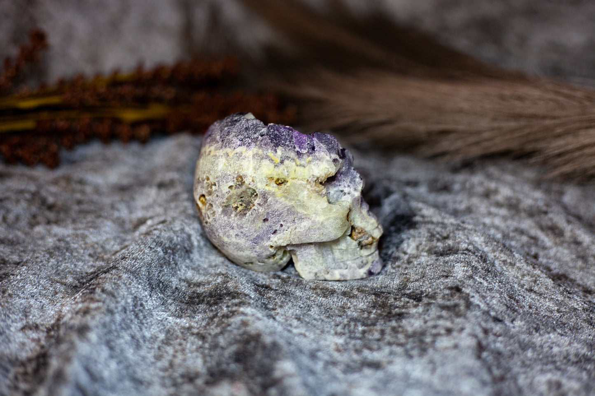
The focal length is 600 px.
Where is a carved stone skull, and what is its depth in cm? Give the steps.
Position in the image: (285, 200)
Endpoints: (201, 147), (381, 265)
Apparent size = √((381 - 201)² + (265 - 147)²) = 215 px
Actual size ≈ 6.1 cm
Depth = focal length · actual size / apparent size = 600 · 6.1 / 215 = 17.0 cm
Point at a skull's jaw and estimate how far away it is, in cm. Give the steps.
Position in the image: (336, 260)
Endpoints: (293, 260), (381, 260)
Apparent size = 381 - 293 = 88 px
Actual size ≈ 2.6 cm
Depth = focal length · actual size / apparent size = 600 · 2.6 / 88 = 17.7 cm
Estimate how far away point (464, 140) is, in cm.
22.1
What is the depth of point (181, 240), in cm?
18.4
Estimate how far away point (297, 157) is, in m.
0.17
